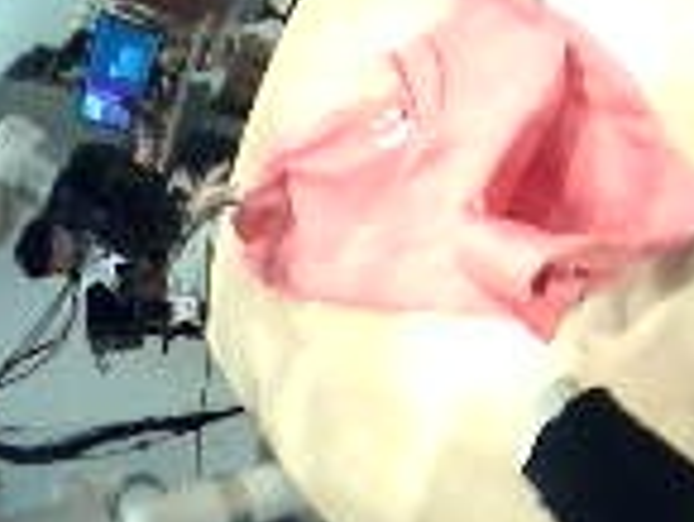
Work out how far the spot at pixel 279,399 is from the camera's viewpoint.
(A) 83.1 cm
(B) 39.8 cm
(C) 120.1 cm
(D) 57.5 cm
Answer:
D
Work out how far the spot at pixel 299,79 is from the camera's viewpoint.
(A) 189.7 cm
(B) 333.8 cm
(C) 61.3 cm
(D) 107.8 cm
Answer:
C
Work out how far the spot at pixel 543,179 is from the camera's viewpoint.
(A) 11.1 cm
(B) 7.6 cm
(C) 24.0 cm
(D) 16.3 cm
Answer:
C
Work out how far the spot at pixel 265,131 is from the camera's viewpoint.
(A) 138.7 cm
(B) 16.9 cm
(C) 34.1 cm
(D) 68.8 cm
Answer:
D
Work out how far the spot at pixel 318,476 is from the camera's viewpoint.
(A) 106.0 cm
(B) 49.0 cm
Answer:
B
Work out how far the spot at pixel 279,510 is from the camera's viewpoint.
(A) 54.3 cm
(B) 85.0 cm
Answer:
A
